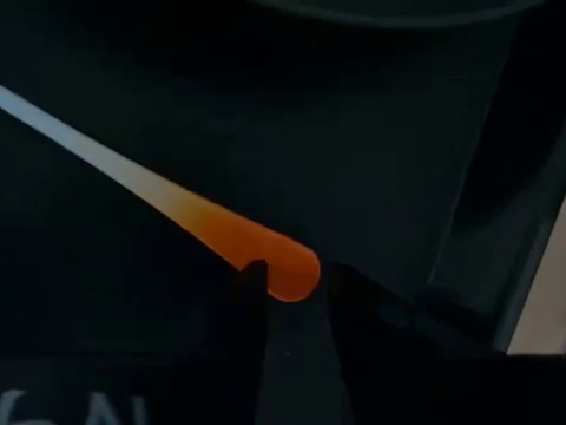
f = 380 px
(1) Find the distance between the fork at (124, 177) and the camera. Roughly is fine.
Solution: 10 cm
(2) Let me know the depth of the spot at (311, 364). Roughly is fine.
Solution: 12 cm
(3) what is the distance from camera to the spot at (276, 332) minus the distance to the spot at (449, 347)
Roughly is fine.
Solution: 5 cm
